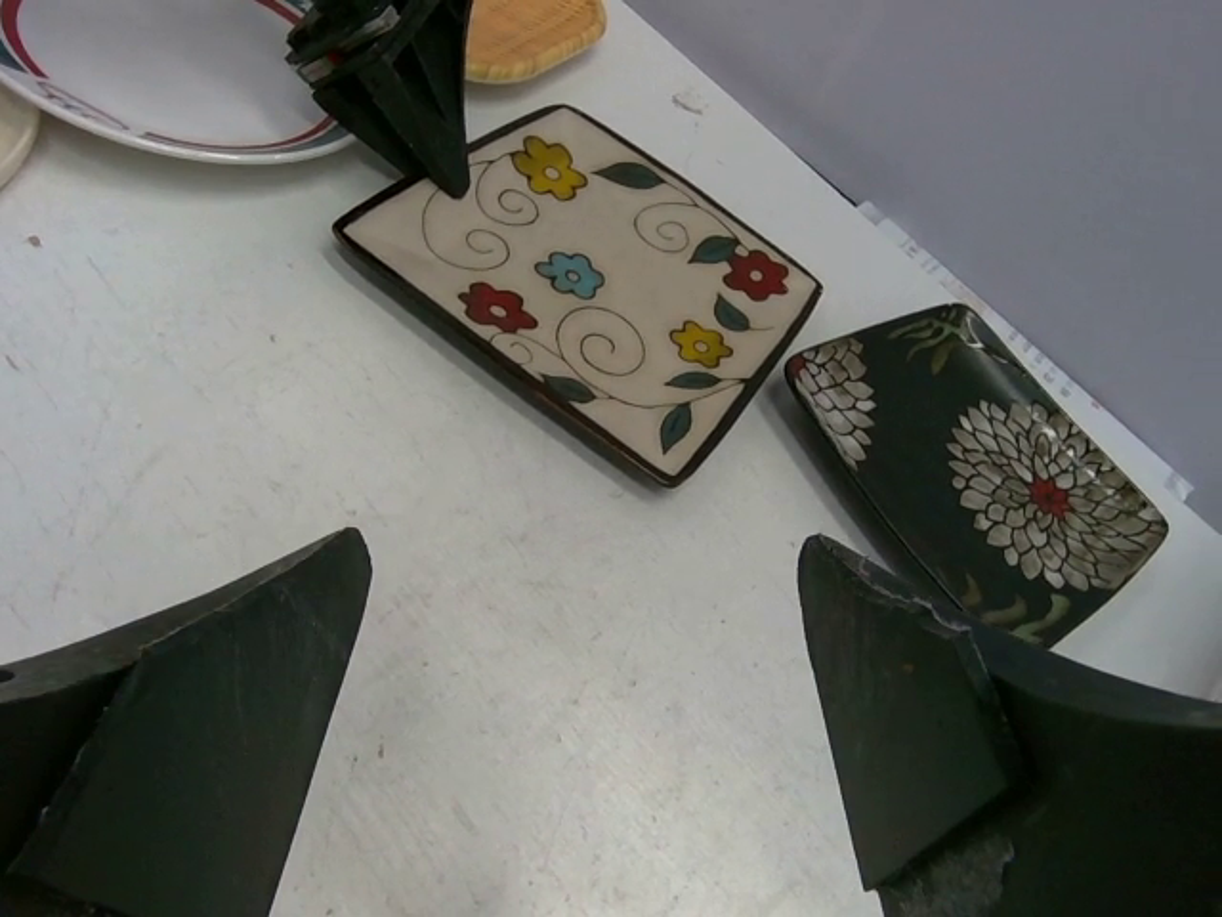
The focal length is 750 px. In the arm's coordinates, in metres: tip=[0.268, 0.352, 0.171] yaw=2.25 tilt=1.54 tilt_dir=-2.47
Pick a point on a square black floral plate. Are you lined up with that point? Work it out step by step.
Square black floral plate: pixel (990, 486)
Spot straight below the gripper: (456, 764)
Error right in the image: about 0.283 m
Error up in the image: about 0.180 m
Image right, in the arm's axes = (cos(yaw), sin(yaw)) = (cos(2.25), sin(2.25)) = (-0.628, 0.778)
Image up, in the arm's axes = (-sin(yaw), cos(yaw)) = (-0.778, -0.628)
Move = error right * image right + error up * image up = 0.283 * (-0.628, 0.778) + 0.180 * (-0.778, -0.628) = (-0.318, 0.107) m
New position = tip + move = (0.268, 0.352) + (-0.318, 0.107) = (-0.050, 0.459) m
Length of the move = sqrt((-0.318)^2 + 0.107^2) = 0.336 m
Lined up (within 0.02 m)? 0.336 >= 0.02, so no
